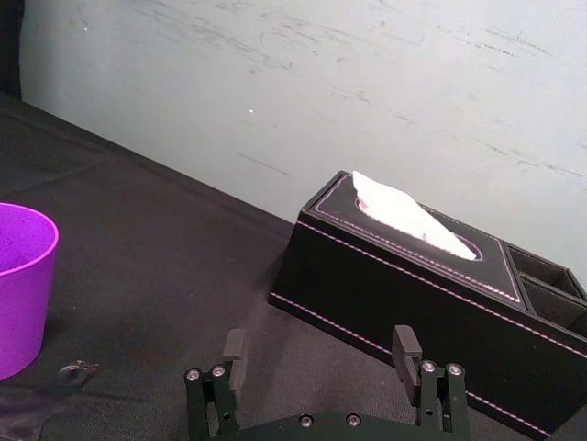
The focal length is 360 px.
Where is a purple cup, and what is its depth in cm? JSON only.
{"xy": [17, 285], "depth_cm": 16.4}
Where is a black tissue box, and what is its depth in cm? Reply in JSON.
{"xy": [413, 304], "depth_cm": 26.5}
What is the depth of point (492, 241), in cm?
33.5
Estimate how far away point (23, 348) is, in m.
0.19
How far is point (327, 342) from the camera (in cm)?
29.6
